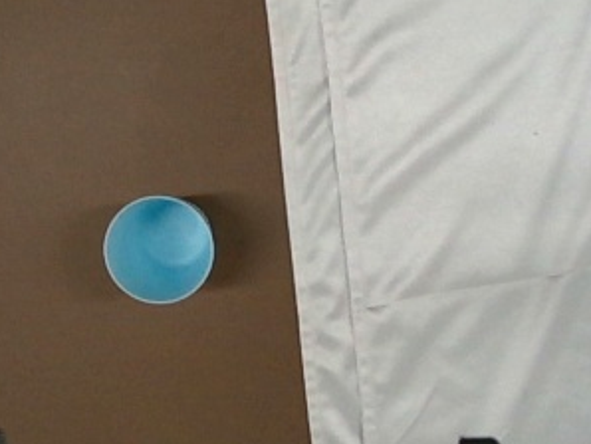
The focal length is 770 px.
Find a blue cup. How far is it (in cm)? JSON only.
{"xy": [159, 242], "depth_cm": 61.8}
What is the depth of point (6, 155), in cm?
61.5
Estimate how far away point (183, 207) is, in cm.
61.4
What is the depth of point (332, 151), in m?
0.612
